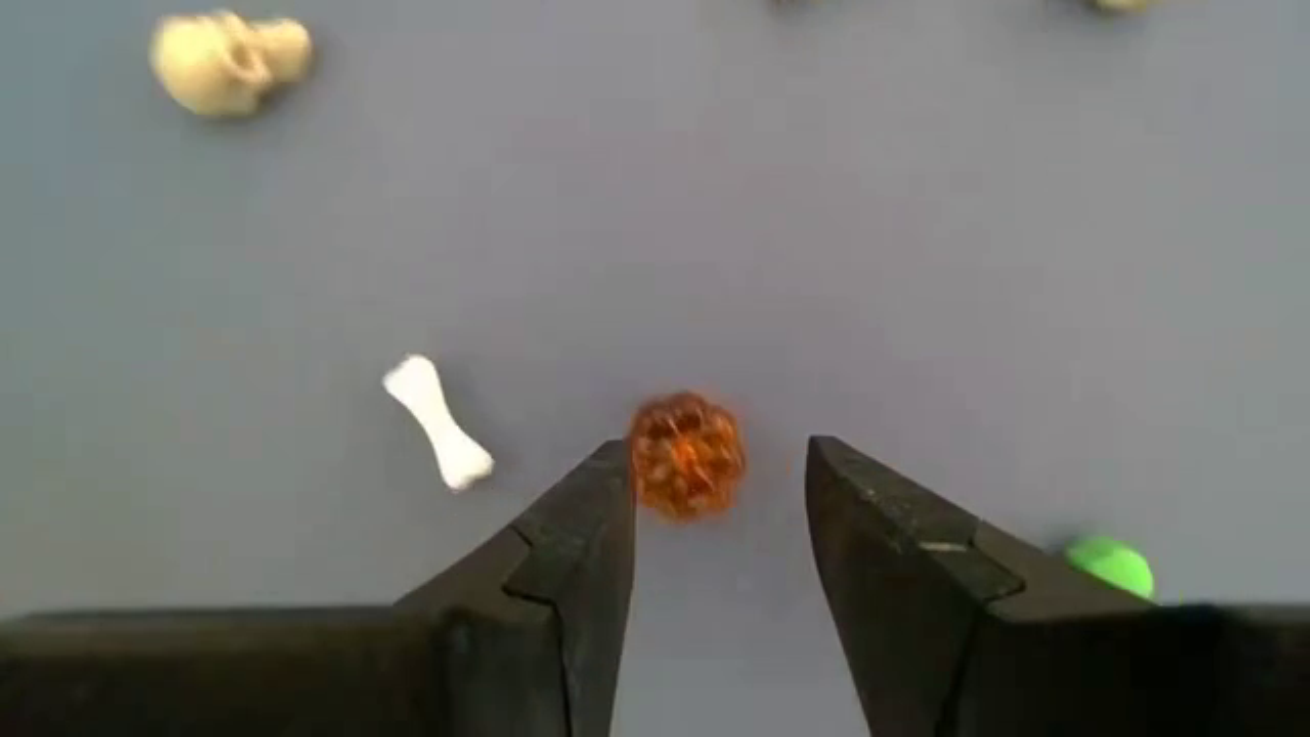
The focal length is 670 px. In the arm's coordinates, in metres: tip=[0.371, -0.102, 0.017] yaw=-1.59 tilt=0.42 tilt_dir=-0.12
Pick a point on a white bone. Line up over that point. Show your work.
White bone: at (412, 381)
Spot straight below the gripper: (706, 472)
Gap right in the image ≈ -0.054 m
Gap up in the image ≈ 0.017 m
Image right, in the arm's axes = (cos(yaw), sin(yaw)) = (cos(-1.59), sin(-1.59)) = (-0.019, -1.000)
Image up, in the arm's axes = (-sin(yaw), cos(yaw)) = (1.000, -0.019)
Move = gap right × image right + gap up × image up = -0.054 × (-0.019, -1.000) + 0.017 × (1.000, -0.019) = (0.018, 0.054) m
New position = tip + move = (0.371, -0.102) + (0.018, 0.054) = (0.389, -0.048) m
Length of the move = √(0.018² + 0.054²) = 0.057 m
Lined up already (within 0.02 m)? 0.057 ≥ 0.02, so no
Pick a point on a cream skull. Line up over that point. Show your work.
Cream skull: at (226, 58)
Spot straight below the gripper: (706, 472)
Gap right in the image ≈ -0.084 m
Gap up in the image ≈ 0.071 m
Image right, in the arm's axes = (cos(yaw), sin(yaw)) = (cos(-1.59), sin(-1.59)) = (-0.019, -1.000)
Image up, in the arm's axes = (-sin(yaw), cos(yaw)) = (1.000, -0.019)
Move = gap right × image right + gap up × image up = -0.084 × (-0.019, -1.000) + 0.071 × (1.000, -0.019) = (0.073, 0.083) m
New position = tip + move = (0.371, -0.102) + (0.073, 0.083) = (0.444, -0.019) m
Length of the move = √(0.073² + 0.083²) = 0.111 m
Lined up already (within 0.02 m)? 0.111 ≥ 0.02, so no
